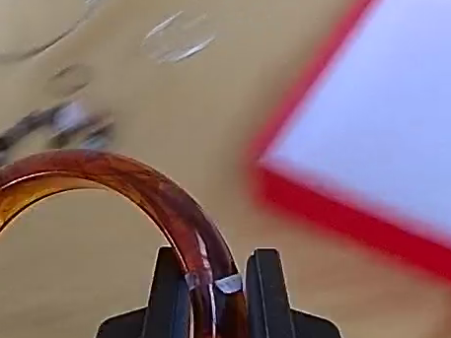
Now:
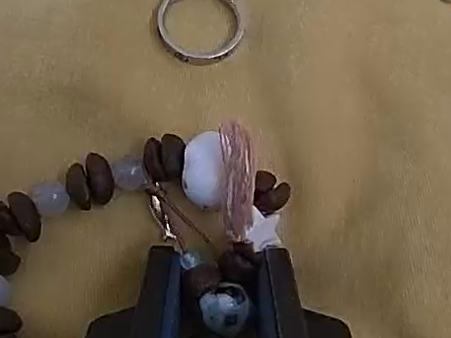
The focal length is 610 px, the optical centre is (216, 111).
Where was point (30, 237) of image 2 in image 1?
[4, 149]
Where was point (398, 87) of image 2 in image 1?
[137, 90]
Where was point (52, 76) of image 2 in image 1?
[12, 103]
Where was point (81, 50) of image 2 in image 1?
[23, 94]
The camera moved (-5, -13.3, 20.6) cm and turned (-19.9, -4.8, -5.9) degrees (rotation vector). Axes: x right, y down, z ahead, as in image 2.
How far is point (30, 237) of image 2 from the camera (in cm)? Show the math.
In image 1: (4, 149)
Lens distortion: too large to triangulate
Depth by eye ≈ 12.3 cm
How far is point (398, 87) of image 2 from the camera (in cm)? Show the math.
In image 1: (137, 90)
Lens distortion: too large to triangulate
Depth by eye ≈ 13.1 cm
